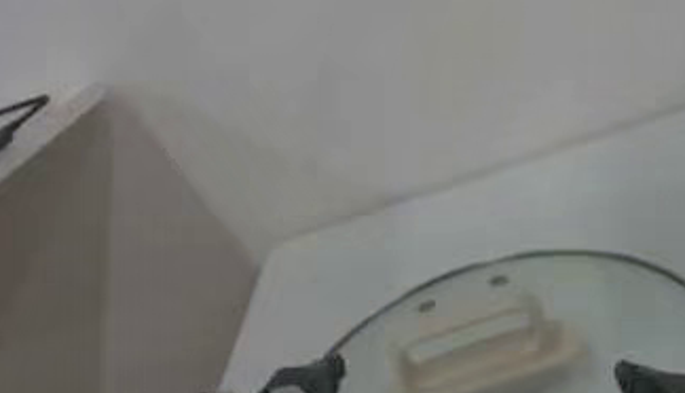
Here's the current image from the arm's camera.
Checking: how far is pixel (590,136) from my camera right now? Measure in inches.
24.6
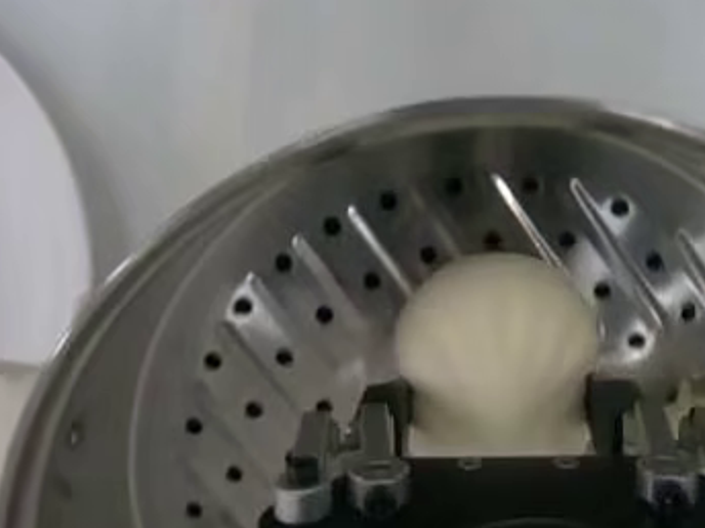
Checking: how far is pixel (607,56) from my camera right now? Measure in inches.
14.5
